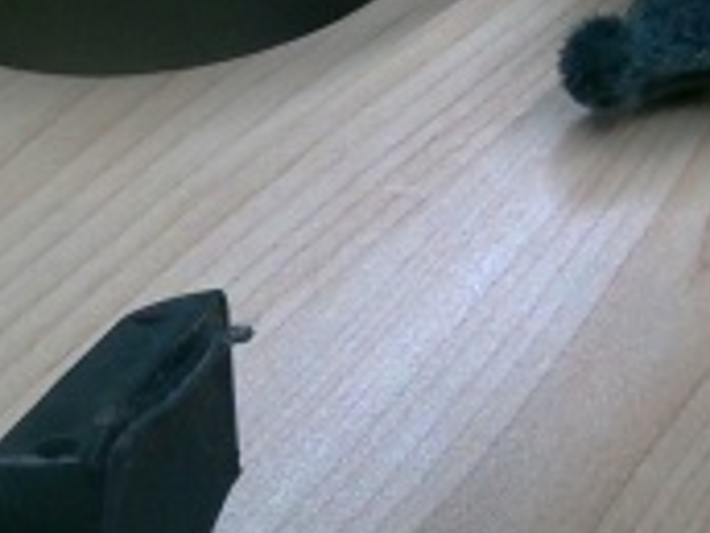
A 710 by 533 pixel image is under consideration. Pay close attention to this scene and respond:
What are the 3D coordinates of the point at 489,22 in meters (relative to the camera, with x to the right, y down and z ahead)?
(0.029, -0.052, 0.193)

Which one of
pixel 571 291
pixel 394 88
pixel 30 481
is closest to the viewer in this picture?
pixel 30 481

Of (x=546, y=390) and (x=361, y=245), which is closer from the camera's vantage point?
(x=546, y=390)

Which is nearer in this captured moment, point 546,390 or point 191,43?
point 546,390

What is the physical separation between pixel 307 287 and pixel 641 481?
64 mm

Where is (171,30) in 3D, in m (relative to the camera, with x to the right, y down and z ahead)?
(-0.036, -0.047, 0.185)

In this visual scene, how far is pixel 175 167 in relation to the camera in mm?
176

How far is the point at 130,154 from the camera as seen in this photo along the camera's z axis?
179 mm

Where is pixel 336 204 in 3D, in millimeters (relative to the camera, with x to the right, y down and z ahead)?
(-3, -11, 166)

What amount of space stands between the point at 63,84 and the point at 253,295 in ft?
0.233

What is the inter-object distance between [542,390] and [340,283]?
4.0 centimetres

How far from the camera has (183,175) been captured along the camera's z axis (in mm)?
174

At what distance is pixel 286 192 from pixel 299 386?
1.64 inches

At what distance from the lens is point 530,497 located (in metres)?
0.128

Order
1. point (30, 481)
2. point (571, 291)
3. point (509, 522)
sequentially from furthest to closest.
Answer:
point (571, 291) > point (509, 522) > point (30, 481)

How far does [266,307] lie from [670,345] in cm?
6.7

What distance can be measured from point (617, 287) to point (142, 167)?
3.63 inches

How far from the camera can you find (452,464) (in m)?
0.133

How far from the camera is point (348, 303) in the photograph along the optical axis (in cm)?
15.2

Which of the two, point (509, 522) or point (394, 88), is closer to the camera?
point (509, 522)

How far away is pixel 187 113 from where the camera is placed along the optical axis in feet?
0.606

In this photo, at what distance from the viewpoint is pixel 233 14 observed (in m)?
0.186

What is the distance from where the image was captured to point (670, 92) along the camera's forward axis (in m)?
0.174
